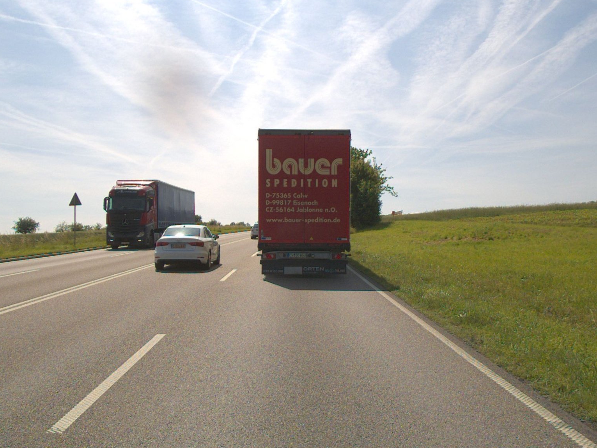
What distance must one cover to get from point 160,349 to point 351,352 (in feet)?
7.55

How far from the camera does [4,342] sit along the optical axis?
792 cm

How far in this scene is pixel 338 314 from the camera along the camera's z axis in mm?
10678

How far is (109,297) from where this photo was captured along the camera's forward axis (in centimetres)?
1262

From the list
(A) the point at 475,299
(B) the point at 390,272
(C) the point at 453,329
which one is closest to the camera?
(C) the point at 453,329

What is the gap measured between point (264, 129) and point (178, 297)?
19.4 feet

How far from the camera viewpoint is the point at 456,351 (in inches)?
299

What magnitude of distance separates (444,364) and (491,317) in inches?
126

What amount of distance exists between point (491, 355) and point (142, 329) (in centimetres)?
470

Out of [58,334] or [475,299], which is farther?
[475,299]

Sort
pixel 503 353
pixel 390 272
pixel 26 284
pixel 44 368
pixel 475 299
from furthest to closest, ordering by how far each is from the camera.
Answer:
pixel 390 272 → pixel 26 284 → pixel 475 299 → pixel 503 353 → pixel 44 368

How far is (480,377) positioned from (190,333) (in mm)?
4037

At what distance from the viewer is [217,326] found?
920cm

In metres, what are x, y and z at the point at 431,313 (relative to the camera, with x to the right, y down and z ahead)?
(2.24, 1.44, 10.71)

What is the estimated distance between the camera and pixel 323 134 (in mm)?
16893

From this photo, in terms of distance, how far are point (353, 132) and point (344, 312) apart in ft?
23.9

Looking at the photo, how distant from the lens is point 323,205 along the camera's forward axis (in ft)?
55.9

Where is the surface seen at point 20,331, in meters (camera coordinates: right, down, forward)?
(-3.90, 1.43, 8.76)

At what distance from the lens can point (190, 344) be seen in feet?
25.8

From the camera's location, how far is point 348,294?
43.5 feet

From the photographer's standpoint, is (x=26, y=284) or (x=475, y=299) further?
(x=26, y=284)

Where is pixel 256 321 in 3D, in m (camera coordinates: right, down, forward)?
(-0.64, 1.43, 9.65)

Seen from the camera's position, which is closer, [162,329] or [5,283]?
[162,329]
